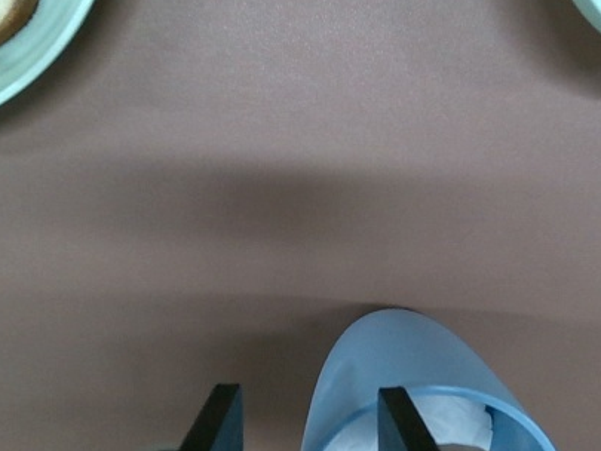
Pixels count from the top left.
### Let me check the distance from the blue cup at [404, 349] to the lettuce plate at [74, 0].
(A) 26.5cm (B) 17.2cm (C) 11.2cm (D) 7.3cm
B

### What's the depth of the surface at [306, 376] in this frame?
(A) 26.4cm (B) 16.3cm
A

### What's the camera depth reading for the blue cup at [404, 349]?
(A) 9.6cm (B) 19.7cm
B

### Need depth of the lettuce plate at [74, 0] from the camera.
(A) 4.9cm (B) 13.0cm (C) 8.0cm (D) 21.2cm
D

